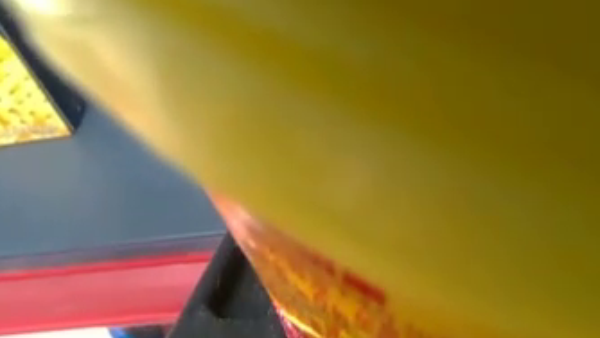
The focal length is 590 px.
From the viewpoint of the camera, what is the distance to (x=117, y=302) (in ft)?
1.038

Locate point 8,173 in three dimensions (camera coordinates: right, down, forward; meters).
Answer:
(-0.162, 0.003, 0.358)

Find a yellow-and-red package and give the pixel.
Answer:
(493, 76)

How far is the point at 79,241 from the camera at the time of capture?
31.6 cm

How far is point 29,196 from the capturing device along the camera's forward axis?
13.47 inches

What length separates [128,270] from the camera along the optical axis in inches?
12.07

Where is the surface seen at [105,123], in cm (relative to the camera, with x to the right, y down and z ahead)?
(-11.4, -2.7, 37.2)

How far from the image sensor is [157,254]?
0.305 m

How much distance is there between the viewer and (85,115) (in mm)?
378

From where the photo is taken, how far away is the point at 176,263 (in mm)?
301

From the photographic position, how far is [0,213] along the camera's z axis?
1.112 feet
